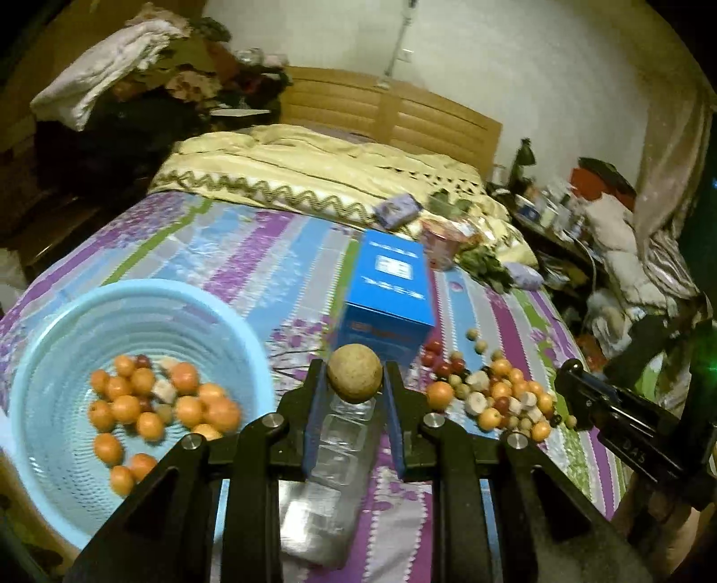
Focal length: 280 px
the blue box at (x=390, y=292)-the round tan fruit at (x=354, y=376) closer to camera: the round tan fruit
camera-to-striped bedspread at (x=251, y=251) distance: 23 inches
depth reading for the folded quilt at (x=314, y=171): 36 inches
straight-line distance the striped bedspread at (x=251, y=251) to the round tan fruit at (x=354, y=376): 22 inches
